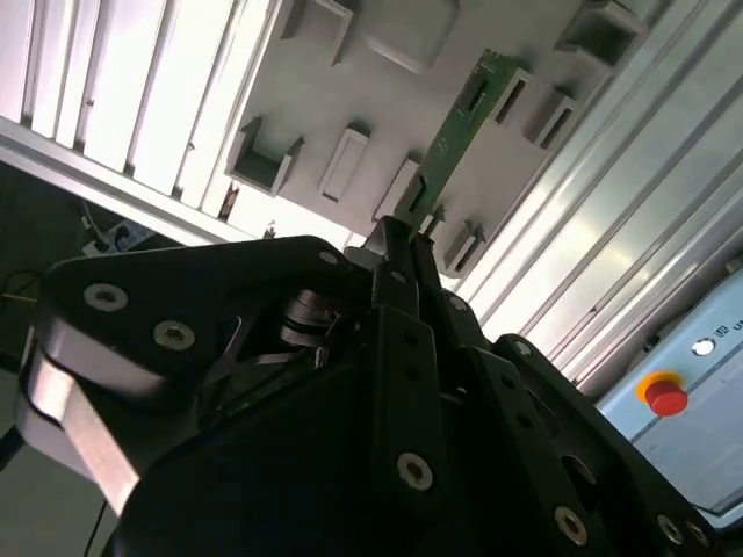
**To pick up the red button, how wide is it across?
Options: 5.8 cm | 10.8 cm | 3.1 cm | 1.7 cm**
3.1 cm

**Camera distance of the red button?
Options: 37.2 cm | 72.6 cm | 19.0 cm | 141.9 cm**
37.2 cm

